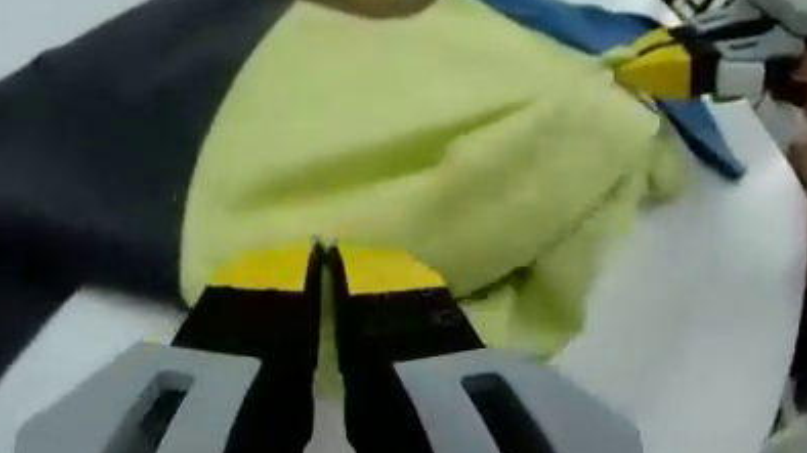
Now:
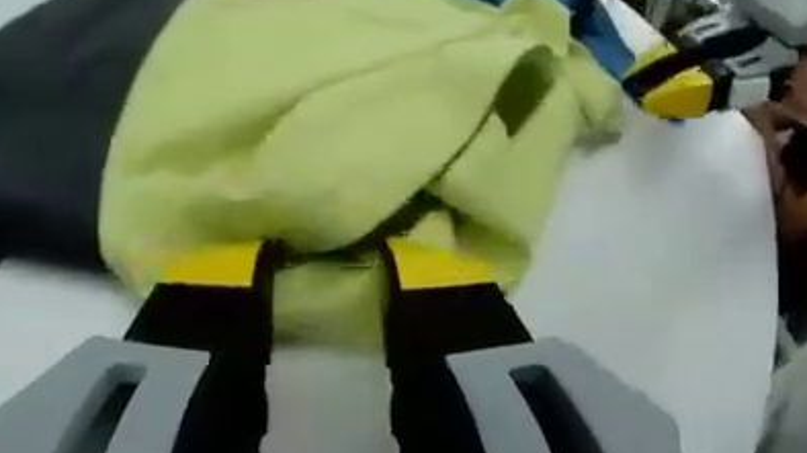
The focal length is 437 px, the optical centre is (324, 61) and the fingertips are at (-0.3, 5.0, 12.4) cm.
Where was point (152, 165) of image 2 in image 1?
[236, 203]
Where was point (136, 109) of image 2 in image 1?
[220, 142]
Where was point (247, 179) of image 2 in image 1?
[332, 228]
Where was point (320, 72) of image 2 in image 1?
[410, 116]
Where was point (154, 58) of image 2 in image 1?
[241, 87]
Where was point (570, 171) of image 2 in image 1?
[627, 232]
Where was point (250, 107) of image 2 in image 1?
[339, 150]
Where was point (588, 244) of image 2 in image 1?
[631, 309]
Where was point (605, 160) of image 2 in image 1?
[661, 221]
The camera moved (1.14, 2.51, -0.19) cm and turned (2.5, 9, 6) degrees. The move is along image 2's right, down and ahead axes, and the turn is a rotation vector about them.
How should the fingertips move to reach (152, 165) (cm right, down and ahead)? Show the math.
In image 1: (236, 203)
Lens distortion: small
With the camera's turn undone = (236, 203) rotated by (-2.5, -9, -6) degrees = (177, 244)
Parallax in y = 244 − 165 = 79 px
Pixels from centre = 244 − 61 = 183 px
Depth = (focal length × move down − pixels from centre × move ahead) / parallax = (437 × 2.51 − 183 × (-0.19)) / 79 = (1096.87 − (-34.77)) / 79 = 1131.64 / 79 = 14.3 cm
Right of the camera ≈ -6.1 cm
Down from the camera ≈ 3.7 cm
Offset = (right, down, depth) − fingertips = (-6.1, 3.7, 14.3) − (-0.3, 5.0, 12.4) = (-5.8, -1.3, 1.9) cm
Between the fingers? no
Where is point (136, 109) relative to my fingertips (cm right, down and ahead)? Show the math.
In image 1: (220, 142)
Lens distortion: small
With the camera's turn undone = (220, 142) rotated by (-2.5, -9, -6) degrees = (154, 181)
Parallax in y = 181 − 109 = 72 px
Pixels from centre = 181 − 61 = 120 px
Depth = (focal length × move down − pixels from centre × move ahead) / parallax = (437 × 2.51 − 120 × (-0.19)) / 72 = (1096.87 − (-22.8)) / 72 = 1119.67 / 72 = 15.6 cm
Right of the camera ≈ -7.3 cm
Down from the camera ≈ 1.9 cm
Offset = (right, down, depth) − fingertips = (-7.3, 1.9, 15.6) − (-0.3, 5.0, 12.4) = (-7.0, -3.1, 3.2) cm
Between the fingers? no
